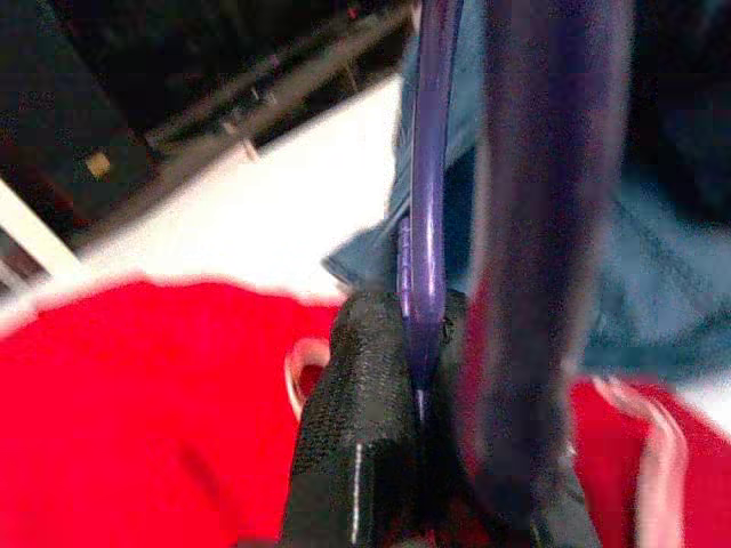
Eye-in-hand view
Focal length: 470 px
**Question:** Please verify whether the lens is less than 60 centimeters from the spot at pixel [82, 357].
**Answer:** yep

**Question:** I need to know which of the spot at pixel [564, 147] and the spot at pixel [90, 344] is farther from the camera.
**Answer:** The farther one is the spot at pixel [90, 344].

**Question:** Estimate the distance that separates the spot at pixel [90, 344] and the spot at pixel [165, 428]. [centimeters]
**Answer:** Around 14.9 centimeters, point to point.

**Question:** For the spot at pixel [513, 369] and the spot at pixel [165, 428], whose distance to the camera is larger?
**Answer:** The spot at pixel [165, 428] is further.

